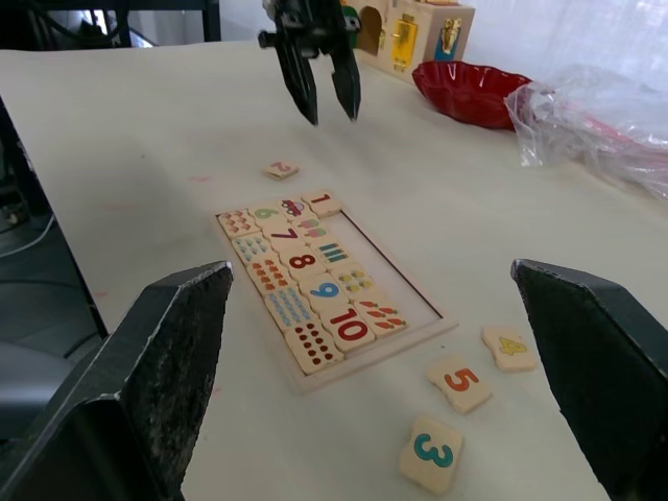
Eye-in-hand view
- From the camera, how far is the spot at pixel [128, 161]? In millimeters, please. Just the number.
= 429
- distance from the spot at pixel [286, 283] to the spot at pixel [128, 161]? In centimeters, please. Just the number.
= 24.8
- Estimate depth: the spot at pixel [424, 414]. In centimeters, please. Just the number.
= 23.7
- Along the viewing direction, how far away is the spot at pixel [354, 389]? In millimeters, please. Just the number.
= 246
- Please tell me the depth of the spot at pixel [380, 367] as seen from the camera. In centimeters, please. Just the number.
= 25.9
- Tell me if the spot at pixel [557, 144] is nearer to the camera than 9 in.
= Nope.
